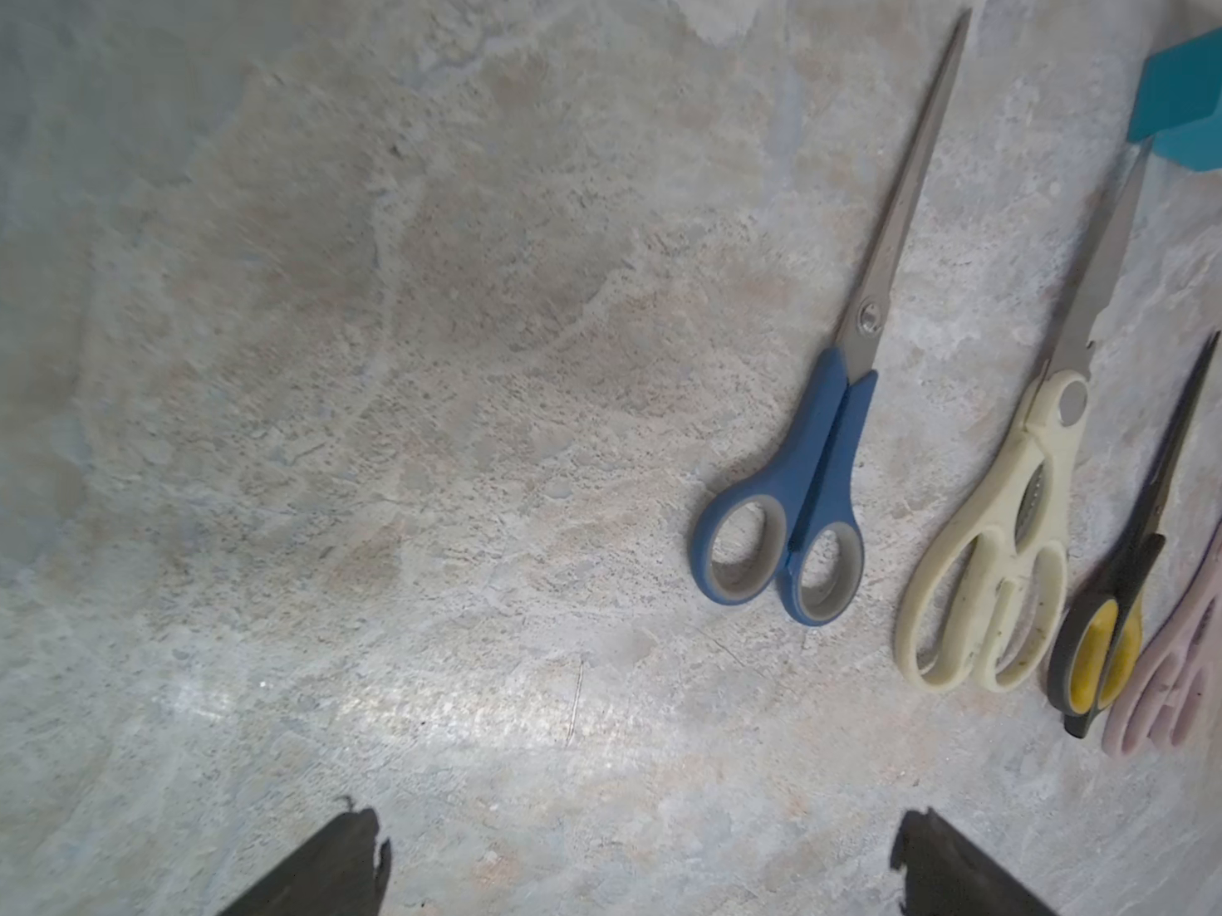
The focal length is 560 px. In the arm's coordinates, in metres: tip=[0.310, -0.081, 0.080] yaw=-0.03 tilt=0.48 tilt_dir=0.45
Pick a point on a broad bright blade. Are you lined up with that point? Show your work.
Broad bright blade: at (1071, 353)
Spot straight below the gripper: (540, 648)
Error right in the picture ≈ 0.196 m
Error up in the picture ≈ 0.075 m
Picture right, in the arm's axes = (cos(yaw), sin(yaw)) = (cos(-0.03), sin(-0.03)) = (1.000, -0.030)
Picture up, in the arm's axes = (-sin(yaw), cos(yaw)) = (0.030, 1.000)
Move = error right × picture right + error up × picture up = 0.196 × (1.000, -0.030) + 0.075 × (0.030, 1.000) = (0.198, 0.069) m
Target = tip + move = (0.310, -0.081) + (0.198, 0.069) = (0.508, -0.012) m
Distance to move = √(0.198² + 0.069²) = 0.210 m
Lined up (within 0.02 m)? 0.210 ≥ 0.02, so no
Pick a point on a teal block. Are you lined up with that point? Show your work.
Teal block: at (1220, 96)
Spot straight below the gripper: (540, 648)
Error right in the picture ≈ 0.215 m
Error up in the picture ≈ 0.147 m
Picture right, in the arm's axes = (cos(yaw), sin(yaw)) = (cos(-0.03), sin(-0.03)) = (1.000, -0.030)
Picture up, in the arm's axes = (-sin(yaw), cos(yaw)) = (0.030, 1.000)
Move = error right × picture right + error up × picture up = 0.215 × (1.000, -0.030) + 0.147 × (0.030, 1.000) = (0.219, 0.141) m
Target = tip + move = (0.310, -0.081) + (0.219, 0.141) = (0.529, 0.060) m
Distance to move = √(0.219² + 0.141²) = 0.260 m
Lined up (within 0.02 m)? 0.260 ≥ 0.02, so no
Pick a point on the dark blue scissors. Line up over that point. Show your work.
Dark blue scissors: at (799, 487)
Spot straight below the gripper: (540, 648)
Error right in the picture ≈ 0.078 m
Error up in the picture ≈ 0.038 m
Picture right, in the arm's axes = (cos(yaw), sin(yaw)) = (cos(-0.03), sin(-0.03)) = (1.000, -0.030)
Picture up, in the arm's axes = (-sin(yaw), cos(yaw)) = (0.030, 1.000)
Move = error right × picture right + error up × picture up = 0.078 × (1.000, -0.030) + 0.038 × (0.030, 1.000) = (0.079, 0.036) m
Target = tip + move = (0.310, -0.081) + (0.079, 0.036) = (0.389, -0.045) m
Distance to move = √(0.079² + 0.036²) = 0.087 m
Already lined up (within 0.02 m)? 0.087 ≥ 0.02, so no
